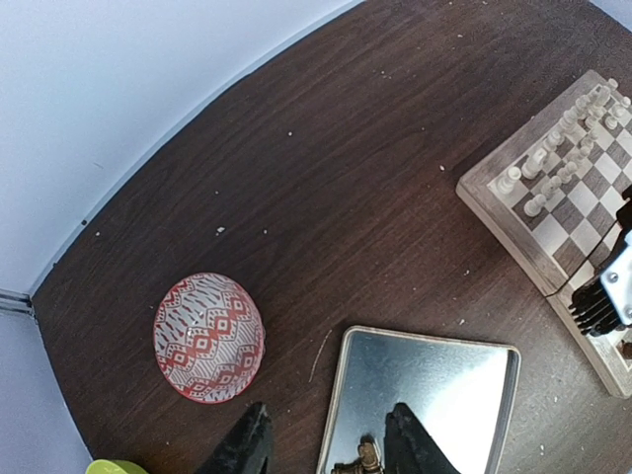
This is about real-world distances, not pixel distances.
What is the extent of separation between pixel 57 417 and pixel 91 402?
0.099 meters

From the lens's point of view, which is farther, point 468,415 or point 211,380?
point 211,380

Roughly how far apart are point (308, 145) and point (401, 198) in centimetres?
12.4

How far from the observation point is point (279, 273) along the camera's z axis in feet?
1.106

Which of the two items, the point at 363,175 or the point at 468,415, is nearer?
the point at 468,415

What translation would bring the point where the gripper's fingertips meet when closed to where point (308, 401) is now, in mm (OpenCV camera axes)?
(-17, 96, 205)

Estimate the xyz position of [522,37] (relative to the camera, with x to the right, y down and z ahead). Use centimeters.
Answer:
(28.9, -30.5, 36.0)

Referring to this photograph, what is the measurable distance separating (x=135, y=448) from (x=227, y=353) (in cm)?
19.7

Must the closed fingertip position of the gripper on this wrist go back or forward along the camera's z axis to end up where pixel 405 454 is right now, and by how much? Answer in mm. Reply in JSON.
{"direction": "back", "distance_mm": 25}

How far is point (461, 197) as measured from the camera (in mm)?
316

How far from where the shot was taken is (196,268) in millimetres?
358

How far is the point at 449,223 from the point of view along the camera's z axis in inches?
12.45

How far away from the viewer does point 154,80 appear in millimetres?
365

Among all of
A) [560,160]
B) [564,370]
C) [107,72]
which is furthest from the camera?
[107,72]

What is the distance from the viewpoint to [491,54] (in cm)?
36.0

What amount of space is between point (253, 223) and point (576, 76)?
1.563ft

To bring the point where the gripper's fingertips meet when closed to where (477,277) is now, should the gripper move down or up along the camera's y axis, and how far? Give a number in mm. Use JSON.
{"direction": "up", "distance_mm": 23}

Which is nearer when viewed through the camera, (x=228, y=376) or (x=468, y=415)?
(x=468, y=415)

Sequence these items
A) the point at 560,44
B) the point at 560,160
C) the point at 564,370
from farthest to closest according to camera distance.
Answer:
the point at 560,44 → the point at 560,160 → the point at 564,370

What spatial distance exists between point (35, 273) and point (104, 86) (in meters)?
0.347

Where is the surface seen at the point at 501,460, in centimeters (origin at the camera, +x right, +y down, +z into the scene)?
(17.0, 20.6, 24.4)

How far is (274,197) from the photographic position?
1.186 feet

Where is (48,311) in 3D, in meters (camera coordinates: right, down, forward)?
(-0.437, 0.103, 0.396)

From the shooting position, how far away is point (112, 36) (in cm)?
27.8

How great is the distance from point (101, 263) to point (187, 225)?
155 millimetres

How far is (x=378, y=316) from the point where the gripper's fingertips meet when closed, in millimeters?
220

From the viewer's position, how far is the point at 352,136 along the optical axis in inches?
14.29
